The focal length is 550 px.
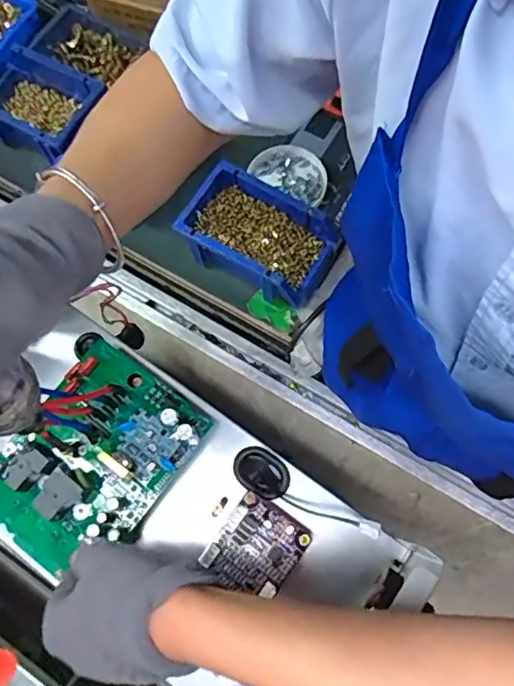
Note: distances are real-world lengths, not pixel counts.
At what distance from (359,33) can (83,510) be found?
1.197 feet

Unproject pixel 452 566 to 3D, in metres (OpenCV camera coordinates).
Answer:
(0.207, 0.236, 0.569)

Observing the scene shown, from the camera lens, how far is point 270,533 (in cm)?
40.1

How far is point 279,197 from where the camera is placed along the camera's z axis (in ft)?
2.028

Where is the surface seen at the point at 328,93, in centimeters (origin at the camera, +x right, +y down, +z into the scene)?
(4.8, -16.7, 37.0)

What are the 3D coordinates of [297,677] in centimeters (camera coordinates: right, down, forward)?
(1.9, 15.4, 25.0)

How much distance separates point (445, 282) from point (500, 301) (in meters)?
0.043

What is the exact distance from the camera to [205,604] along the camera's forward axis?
286 mm

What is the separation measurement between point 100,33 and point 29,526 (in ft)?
2.099

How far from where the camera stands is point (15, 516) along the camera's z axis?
1.414 ft

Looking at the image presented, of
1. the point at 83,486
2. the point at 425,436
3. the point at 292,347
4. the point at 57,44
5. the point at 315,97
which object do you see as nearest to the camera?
the point at 315,97

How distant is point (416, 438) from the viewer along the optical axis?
488 millimetres

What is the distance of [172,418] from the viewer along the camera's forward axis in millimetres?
406

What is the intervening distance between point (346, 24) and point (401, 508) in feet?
1.553

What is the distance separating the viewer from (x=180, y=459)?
0.422 m

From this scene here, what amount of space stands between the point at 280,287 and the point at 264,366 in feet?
0.374

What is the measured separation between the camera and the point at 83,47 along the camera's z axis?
2.433ft

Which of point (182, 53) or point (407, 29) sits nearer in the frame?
point (407, 29)

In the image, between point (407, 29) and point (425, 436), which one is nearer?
point (407, 29)

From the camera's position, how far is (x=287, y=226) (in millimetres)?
622

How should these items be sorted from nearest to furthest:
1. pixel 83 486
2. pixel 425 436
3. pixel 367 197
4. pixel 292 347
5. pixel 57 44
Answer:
1. pixel 367 197
2. pixel 83 486
3. pixel 425 436
4. pixel 292 347
5. pixel 57 44

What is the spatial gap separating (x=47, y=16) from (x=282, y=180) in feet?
1.258

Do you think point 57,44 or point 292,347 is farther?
point 57,44
